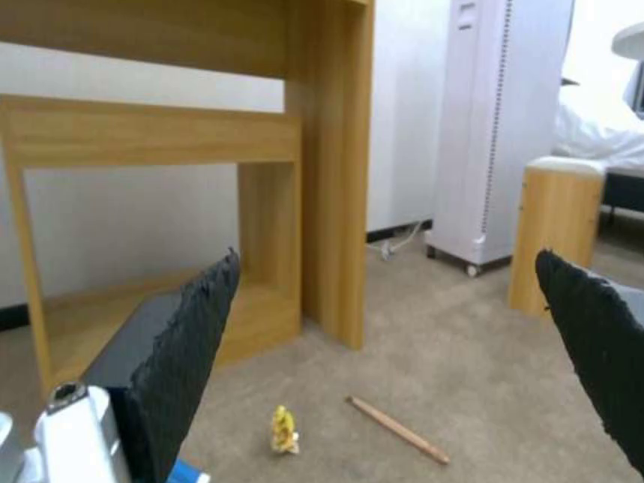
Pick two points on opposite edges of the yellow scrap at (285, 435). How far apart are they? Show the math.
Real size ≈ 9.3 cm
Endpoints: (285, 406), (285, 454)
Apparent size = 454 - 406 = 48 px
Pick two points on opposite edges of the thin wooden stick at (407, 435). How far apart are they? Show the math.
Real size ≈ 25.2 cm
Endpoints: (348, 397), (449, 462)
Apparent size = sqrt((449 - 348)^2 + (462 - 397)^2) = 120 px
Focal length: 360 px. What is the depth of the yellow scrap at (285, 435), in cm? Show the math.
Distance from the camera = focal length * real size / apparent size = 360 * 9.3 / 48 = 69.8 cm
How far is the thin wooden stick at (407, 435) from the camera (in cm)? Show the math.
Distance from the camera = focal length * real size / apparent size = 360 * 25.2 / 120 = 75.6 cm
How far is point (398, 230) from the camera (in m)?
2.051
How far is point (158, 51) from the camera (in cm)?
89.6
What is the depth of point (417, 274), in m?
1.592
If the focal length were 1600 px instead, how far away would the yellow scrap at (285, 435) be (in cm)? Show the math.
Distance from the camera = focal length * real size / apparent size = 1600 * 9.3 / 48 = 310.0 cm
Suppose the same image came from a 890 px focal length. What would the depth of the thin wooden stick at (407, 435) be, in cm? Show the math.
Distance from the camera = focal length * real size / apparent size = 890 * 25.2 / 120 = 186.9 cm
